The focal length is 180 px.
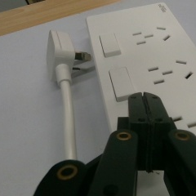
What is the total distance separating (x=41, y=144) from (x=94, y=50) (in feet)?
0.28

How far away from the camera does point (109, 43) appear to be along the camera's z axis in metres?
0.15

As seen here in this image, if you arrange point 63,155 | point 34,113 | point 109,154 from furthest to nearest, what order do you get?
point 34,113, point 63,155, point 109,154

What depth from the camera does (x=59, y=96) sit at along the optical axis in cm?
16.5

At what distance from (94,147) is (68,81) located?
5.4 centimetres

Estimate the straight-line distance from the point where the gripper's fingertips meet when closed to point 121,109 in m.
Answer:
0.01

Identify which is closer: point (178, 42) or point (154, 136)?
point (154, 136)

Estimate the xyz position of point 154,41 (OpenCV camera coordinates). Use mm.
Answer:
(49, -50, 150)

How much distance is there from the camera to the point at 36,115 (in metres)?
0.16

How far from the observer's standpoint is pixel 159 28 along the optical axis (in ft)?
0.52

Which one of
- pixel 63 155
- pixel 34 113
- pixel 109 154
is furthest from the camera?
pixel 34 113

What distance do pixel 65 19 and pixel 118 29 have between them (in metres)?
0.09

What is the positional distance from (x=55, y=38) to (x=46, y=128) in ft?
0.24

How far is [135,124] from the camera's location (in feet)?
0.24

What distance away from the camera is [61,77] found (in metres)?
0.14

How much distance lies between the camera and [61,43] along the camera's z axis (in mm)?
150

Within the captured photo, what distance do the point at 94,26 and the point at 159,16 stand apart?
0.07 meters

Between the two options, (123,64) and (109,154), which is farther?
(123,64)

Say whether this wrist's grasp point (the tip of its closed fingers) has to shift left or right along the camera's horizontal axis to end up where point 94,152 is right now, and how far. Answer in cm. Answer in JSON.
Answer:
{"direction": "left", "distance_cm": 2.8}

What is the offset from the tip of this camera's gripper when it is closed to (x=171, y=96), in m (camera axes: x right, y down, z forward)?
(0.025, -0.008, 0.007)

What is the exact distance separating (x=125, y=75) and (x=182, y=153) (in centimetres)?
8.3

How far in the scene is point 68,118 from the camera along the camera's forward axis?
0.12 metres

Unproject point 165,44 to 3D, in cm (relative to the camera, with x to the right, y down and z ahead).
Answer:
(5.8, -4.6, 14.5)

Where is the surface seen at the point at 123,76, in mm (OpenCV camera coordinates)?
(19, -16, 133)

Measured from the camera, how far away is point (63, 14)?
25.8 centimetres

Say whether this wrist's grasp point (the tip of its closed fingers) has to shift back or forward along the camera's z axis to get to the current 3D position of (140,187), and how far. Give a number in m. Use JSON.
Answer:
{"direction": "back", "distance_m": 0.030}

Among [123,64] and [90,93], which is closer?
[123,64]
